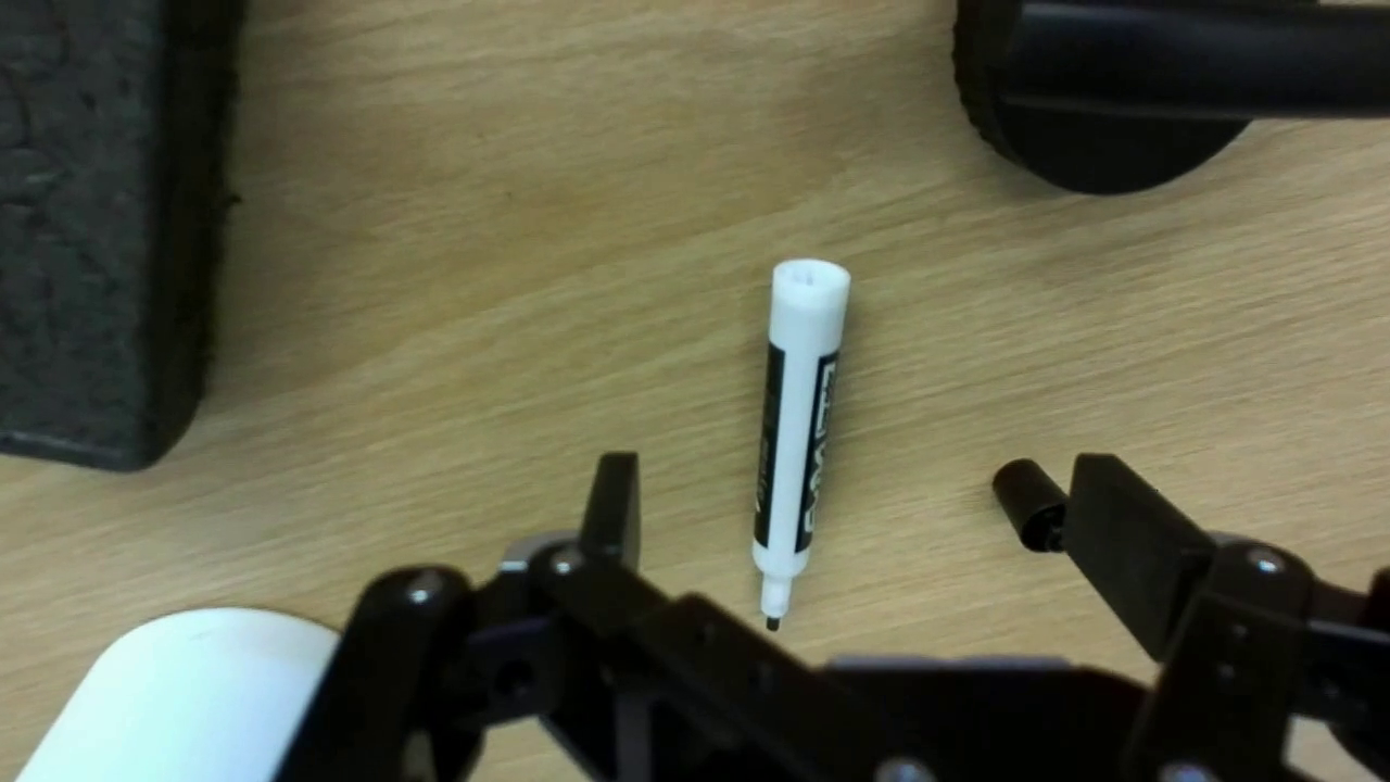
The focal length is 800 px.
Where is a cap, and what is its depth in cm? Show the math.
Position in the image: (1023, 499)
Edges: (1010, 462), (1061, 550)
Span in pixels = sqrt((1061 - 1010)^2 + (550 - 462)^2) = 102 px
True span ≈ 2.9 cm
Depth = focal length * true span / span in pixels = 800 * 2.9 / 102 = 22.7 cm
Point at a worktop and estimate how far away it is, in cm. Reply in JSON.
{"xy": [490, 303], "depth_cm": 19.5}
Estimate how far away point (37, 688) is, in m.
0.24
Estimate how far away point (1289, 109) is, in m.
0.13
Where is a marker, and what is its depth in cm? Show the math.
Position in the image: (798, 418)
Edges: (761, 440), (824, 448)
Span in pixels = sqrt((824 - 761)^2 + (448 - 440)^2) = 64 px
True span ≈ 1.6 cm
Depth = focal length * true span / span in pixels = 800 * 1.6 / 64 = 20.0 cm
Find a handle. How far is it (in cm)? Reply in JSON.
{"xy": [1151, 66], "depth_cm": 12.8}
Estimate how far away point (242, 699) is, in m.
0.20
